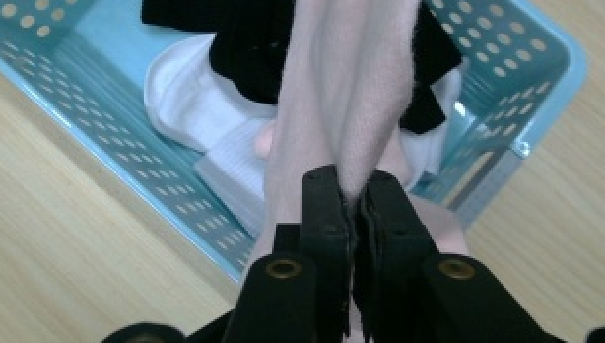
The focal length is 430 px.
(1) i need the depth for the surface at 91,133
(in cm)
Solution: Approximately 23.6 cm.
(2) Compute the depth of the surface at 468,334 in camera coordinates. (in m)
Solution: It's roughly 0.056 m from the lens.
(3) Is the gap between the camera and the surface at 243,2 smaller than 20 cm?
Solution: Nope
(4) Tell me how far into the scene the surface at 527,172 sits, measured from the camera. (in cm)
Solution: I'd say 30.0 cm.
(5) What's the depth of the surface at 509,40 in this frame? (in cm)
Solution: It's 24.8 cm away.
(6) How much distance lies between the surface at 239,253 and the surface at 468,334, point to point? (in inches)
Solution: I'd say 7.8 in.
